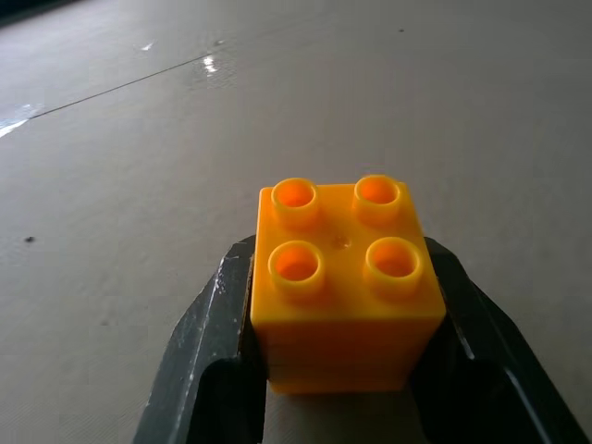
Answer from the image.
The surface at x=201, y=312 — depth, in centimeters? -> 6.5 centimeters
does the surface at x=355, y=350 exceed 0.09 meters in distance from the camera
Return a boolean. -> False
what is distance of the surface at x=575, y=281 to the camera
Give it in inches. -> 3.8 inches
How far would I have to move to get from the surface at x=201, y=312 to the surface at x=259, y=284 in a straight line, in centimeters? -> 1.2 centimeters
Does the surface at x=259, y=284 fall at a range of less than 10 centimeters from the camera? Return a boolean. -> True
